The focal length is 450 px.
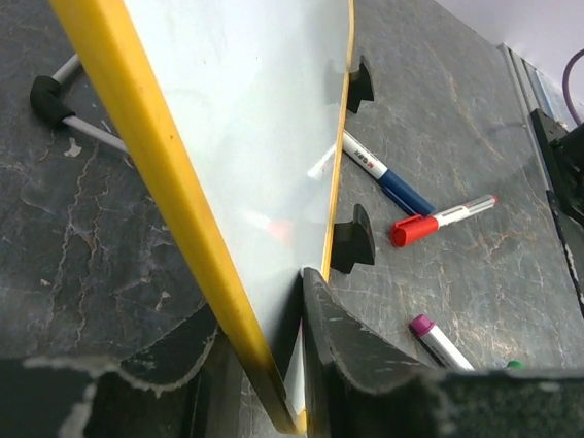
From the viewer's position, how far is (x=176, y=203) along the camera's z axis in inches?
2.62

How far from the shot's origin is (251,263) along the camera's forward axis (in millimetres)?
93

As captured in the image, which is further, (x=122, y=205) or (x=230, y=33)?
(x=122, y=205)

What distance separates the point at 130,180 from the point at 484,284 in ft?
0.754

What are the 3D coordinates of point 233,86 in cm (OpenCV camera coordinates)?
(-1.2, -2.6, 8.7)

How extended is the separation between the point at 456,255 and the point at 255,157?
0.772 ft

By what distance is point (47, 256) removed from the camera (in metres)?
0.157

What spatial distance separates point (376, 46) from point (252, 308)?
0.401 metres

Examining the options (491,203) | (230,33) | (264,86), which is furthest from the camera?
(491,203)

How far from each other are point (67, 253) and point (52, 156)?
0.046 metres

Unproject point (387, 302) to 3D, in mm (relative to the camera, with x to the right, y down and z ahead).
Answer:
(50, 44, 237)

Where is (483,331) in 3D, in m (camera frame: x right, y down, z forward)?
(0.114, 0.067, 0.267)

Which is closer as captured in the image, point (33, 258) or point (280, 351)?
point (280, 351)

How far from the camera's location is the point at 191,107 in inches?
2.67

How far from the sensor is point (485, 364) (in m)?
0.251

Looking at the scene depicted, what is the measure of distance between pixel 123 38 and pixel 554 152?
1.810 ft

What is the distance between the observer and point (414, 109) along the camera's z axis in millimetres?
397

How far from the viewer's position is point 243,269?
0.288 feet

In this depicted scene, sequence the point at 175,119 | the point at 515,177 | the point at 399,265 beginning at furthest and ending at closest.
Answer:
the point at 515,177
the point at 399,265
the point at 175,119

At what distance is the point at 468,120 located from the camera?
453 mm

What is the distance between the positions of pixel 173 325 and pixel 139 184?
2.62 inches

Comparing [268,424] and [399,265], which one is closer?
[268,424]

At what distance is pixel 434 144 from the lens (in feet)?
1.241
